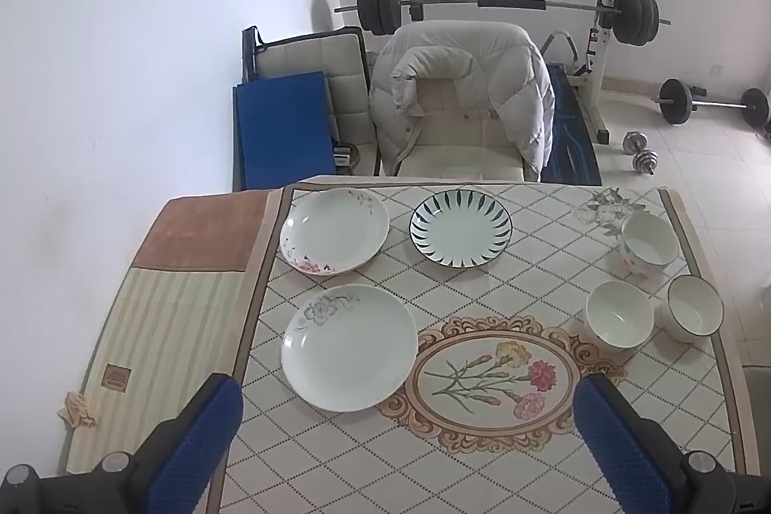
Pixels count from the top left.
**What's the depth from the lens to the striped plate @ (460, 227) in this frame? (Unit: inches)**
28.7

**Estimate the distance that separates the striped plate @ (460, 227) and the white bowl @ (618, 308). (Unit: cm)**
31.4

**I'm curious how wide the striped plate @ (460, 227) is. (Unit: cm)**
18.5

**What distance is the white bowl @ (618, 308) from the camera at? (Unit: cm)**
59.4

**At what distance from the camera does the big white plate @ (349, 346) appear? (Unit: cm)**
61.0

